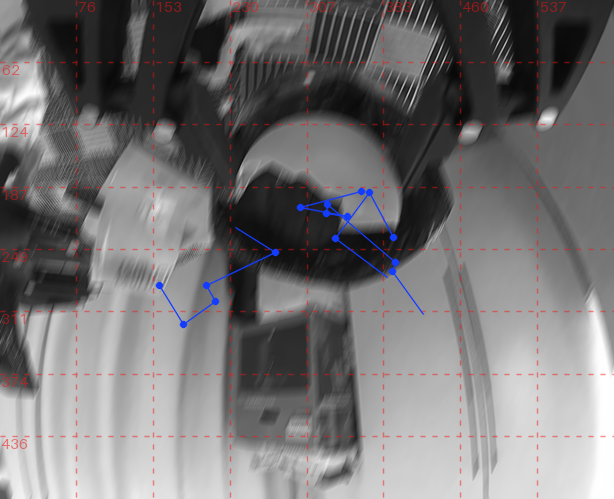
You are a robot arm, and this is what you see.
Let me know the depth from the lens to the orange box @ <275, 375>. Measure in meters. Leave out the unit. 1.00
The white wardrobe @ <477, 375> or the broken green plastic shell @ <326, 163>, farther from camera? white wardrobe
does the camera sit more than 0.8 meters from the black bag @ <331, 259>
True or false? False.
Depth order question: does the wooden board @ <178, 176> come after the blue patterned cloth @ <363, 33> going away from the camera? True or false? True.
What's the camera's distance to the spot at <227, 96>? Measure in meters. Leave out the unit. 0.33
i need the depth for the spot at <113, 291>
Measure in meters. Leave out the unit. 0.82
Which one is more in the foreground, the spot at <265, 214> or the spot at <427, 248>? spot at <265, 214>
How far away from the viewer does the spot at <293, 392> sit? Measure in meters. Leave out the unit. 0.92
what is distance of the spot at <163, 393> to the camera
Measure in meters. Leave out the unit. 0.84
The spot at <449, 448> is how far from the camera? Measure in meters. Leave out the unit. 0.72
